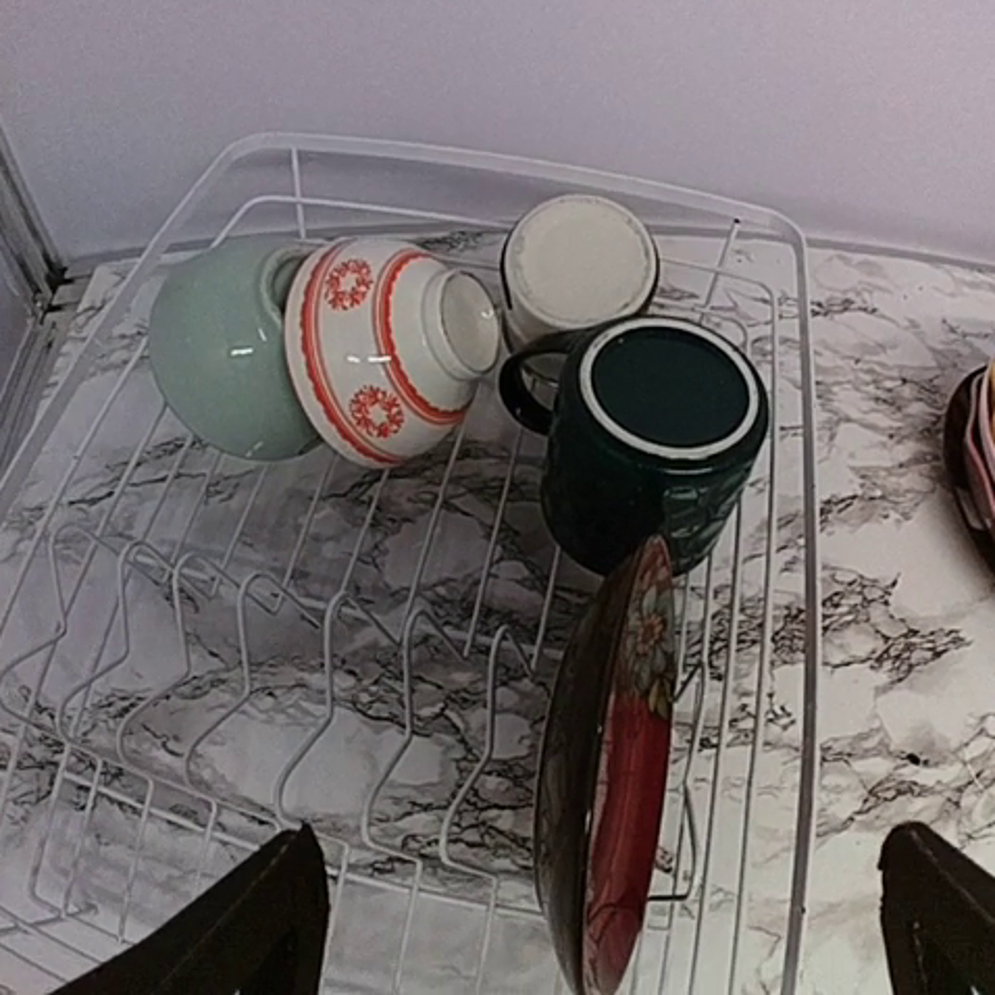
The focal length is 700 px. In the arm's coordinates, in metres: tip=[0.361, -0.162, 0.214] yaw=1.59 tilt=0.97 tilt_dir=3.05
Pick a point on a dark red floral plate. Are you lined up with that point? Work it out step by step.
Dark red floral plate: at (575, 837)
Spot straight below the gripper: (560, 880)
Error right in the picture ≈ 0.003 m
Error up in the picture ≈ 0.011 m
Picture right, in the arm's axes = (cos(yaw), sin(yaw)) = (cos(1.59), sin(1.59)) = (-0.019, 1.000)
Picture up, in the arm's axes = (-sin(yaw), cos(yaw)) = (-1.000, -0.019)
Move = error right * picture right + error up * picture up = 0.003 * (-0.019, 1.000) + 0.011 * (-1.000, -0.019) = (-0.011, 0.003) m
Goal = tip + move = (0.361, -0.162) + (-0.011, 0.003) = (0.350, -0.159) m
Distance to move = sqrt((-0.011)^2 + 0.003^2) = 0.011 m
Lined up (within 0.02 m)? 0.011 < 0.02, so yes
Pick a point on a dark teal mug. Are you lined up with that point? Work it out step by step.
Dark teal mug: at (654, 427)
Spot straight below the gripper: (560, 880)
Error right in the picture ≈ 0.035 m
Error up in the picture ≈ 0.153 m
Picture right, in the arm's axes = (cos(yaw), sin(yaw)) = (cos(1.59), sin(1.59)) = (-0.019, 1.000)
Picture up, in the arm's axes = (-sin(yaw), cos(yaw)) = (-1.000, -0.019)
Move = error right * picture right + error up * picture up = 0.035 * (-0.019, 1.000) + 0.153 * (-1.000, -0.019) = (-0.154, 0.032) m
Goal = tip + move = (0.361, -0.162) + (-0.154, 0.032) = (0.207, -0.130) m
Distance to move = sqrt((-0.154)^2 + 0.032^2) = 0.157 m
Lined up (within 0.02 m)? 0.157 >= 0.02, so no
